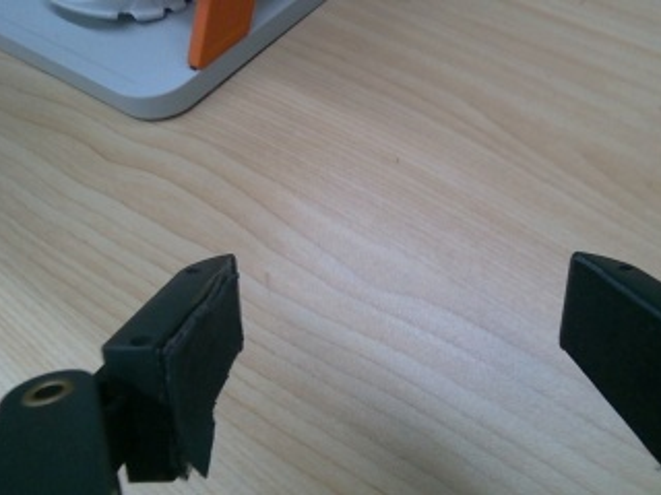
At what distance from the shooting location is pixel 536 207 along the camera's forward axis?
0.612 ft

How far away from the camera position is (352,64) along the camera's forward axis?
0.24 m

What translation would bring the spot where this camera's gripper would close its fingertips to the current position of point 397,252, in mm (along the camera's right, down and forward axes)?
(10, -4, 65)

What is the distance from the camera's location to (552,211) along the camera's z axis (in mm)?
185

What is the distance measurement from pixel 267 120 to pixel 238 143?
19 millimetres

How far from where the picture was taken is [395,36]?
252 mm

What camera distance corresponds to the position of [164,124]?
0.22 metres

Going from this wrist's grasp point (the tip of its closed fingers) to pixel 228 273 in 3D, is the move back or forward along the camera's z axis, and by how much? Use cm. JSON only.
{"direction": "back", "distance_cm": 1.9}

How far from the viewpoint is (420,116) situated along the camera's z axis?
8.56 inches

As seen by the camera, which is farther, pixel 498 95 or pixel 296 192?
pixel 498 95

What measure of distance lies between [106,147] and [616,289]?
0.21 metres

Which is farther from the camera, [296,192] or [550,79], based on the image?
[550,79]

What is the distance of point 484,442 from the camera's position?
0.14 m

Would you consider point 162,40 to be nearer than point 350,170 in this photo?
No

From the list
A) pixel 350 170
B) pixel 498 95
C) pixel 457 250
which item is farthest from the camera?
pixel 498 95

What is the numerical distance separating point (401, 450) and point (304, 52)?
0.668 ft

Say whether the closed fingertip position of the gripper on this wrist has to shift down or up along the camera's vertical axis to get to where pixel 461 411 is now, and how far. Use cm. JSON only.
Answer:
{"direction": "down", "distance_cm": 4.7}

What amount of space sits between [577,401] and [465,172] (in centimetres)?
10.3

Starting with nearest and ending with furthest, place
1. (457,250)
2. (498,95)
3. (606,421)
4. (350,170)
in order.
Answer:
(606,421)
(457,250)
(350,170)
(498,95)

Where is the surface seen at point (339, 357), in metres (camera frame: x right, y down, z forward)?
(0.004, 0.038, 0.155)

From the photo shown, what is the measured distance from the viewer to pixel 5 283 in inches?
6.87

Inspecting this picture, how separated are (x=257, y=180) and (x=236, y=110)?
47 mm

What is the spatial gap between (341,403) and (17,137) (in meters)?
0.19

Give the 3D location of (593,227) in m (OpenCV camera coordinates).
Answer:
(0.111, -0.008, 0.180)

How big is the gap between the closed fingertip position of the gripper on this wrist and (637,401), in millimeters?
56

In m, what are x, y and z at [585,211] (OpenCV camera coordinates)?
(0.110, -0.016, 0.185)

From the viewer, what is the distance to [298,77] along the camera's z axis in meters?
0.23
